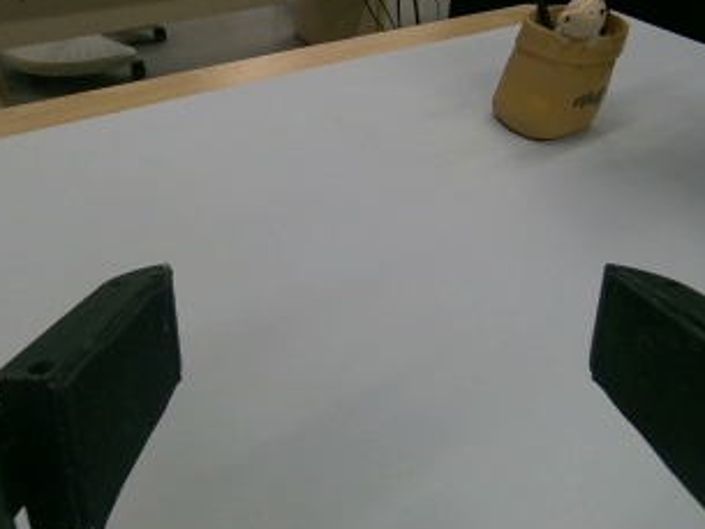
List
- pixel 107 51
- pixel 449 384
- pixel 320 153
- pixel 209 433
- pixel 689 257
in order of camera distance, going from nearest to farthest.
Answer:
pixel 209 433 → pixel 449 384 → pixel 689 257 → pixel 320 153 → pixel 107 51

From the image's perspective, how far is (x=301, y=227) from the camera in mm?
301

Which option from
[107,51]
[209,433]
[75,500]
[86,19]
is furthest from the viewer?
[107,51]

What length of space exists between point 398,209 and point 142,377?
0.253 m

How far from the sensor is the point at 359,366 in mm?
233

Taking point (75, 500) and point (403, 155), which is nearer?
point (75, 500)

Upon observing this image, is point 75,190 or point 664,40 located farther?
point 664,40

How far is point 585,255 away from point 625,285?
22.7cm

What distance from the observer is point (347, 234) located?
11.79 inches

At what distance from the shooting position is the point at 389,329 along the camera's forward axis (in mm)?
249

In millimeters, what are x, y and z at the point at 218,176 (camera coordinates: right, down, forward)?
(-91, -59, 334)

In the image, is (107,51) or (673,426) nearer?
(673,426)

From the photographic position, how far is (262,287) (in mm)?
264

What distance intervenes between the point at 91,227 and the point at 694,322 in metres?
0.300

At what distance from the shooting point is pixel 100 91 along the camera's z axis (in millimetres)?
458

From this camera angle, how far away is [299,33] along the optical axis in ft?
6.810

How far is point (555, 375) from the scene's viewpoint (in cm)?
23.5

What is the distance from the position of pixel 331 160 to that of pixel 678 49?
44.2 centimetres

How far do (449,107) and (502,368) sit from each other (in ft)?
0.857

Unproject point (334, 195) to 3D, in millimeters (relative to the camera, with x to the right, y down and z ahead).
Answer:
(-12, -45, 327)

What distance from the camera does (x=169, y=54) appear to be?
188.6 cm

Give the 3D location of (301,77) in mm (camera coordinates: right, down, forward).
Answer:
(-47, -171, 453)

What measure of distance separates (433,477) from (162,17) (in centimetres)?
147.6
